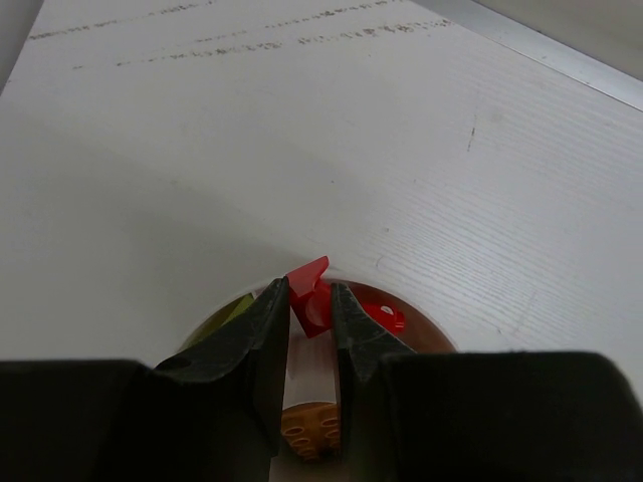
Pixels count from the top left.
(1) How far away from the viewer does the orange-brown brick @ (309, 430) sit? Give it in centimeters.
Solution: 17.5
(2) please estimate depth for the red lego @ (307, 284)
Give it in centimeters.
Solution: 16.3
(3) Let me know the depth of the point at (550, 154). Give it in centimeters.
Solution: 26.5
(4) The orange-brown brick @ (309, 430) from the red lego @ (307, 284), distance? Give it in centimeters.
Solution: 6.7
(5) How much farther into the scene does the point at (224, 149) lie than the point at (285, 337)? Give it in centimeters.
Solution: 13.4
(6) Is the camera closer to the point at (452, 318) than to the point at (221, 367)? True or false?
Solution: false
